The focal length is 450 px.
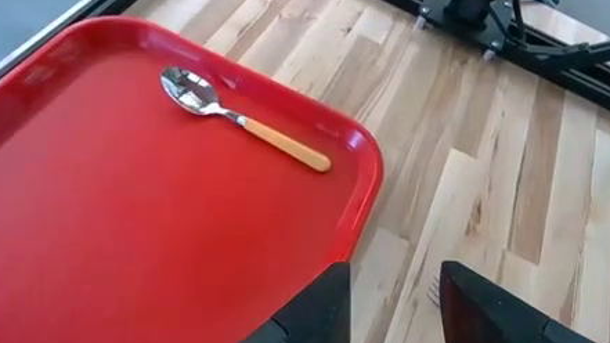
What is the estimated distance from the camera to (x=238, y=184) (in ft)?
1.468

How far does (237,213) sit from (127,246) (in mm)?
96

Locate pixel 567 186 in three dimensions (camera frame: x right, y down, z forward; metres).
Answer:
(0.327, 0.017, 0.521)

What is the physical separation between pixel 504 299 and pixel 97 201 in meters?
0.401

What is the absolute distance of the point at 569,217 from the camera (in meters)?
0.494

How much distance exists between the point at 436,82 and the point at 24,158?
0.458 meters

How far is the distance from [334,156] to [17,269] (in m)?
0.294

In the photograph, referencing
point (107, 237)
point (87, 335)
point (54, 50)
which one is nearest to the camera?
point (87, 335)

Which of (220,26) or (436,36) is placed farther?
(436,36)

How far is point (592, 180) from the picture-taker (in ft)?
1.748

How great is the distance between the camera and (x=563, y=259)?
46.1 centimetres

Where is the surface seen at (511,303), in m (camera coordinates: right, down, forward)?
(0.037, 0.024, 0.076)

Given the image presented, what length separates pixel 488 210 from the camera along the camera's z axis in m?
0.481

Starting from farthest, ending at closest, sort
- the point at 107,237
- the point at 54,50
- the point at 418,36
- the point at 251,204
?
the point at 418,36 → the point at 54,50 → the point at 251,204 → the point at 107,237

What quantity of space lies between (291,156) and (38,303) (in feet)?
0.822

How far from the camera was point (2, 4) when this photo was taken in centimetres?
173.2

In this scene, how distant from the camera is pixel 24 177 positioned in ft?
1.368

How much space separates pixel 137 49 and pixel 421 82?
0.335m

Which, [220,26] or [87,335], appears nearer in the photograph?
[87,335]

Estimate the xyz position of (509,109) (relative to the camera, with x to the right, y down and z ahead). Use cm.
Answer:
(27.4, -8.3, 57.7)

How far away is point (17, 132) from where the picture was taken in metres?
0.441

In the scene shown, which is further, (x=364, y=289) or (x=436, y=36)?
(x=436, y=36)

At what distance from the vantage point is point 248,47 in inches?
21.89
